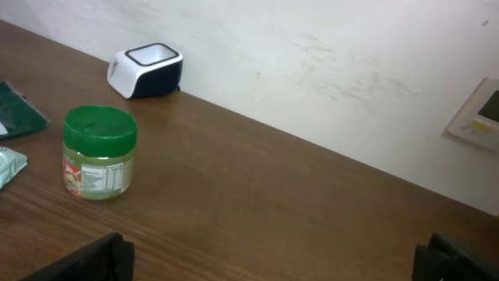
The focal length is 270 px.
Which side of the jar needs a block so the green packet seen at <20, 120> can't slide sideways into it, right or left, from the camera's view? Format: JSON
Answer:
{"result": "left"}
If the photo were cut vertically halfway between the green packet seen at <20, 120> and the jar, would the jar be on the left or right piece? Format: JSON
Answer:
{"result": "right"}
